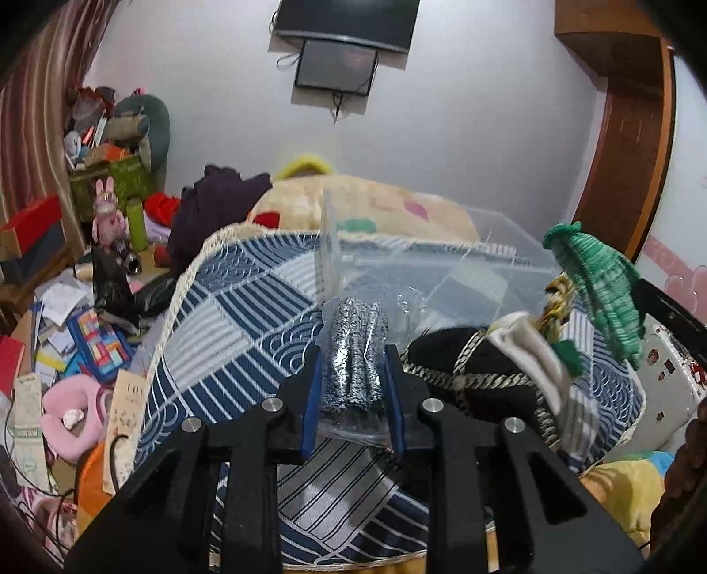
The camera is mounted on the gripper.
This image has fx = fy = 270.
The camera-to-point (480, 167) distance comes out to 155 cm.
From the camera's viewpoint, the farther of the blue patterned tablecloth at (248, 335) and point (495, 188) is point (495, 188).
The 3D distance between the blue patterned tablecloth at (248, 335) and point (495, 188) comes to 194 cm.
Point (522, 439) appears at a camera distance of 6 cm.
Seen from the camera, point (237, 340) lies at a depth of 20 cm.
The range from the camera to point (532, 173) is 158 cm.
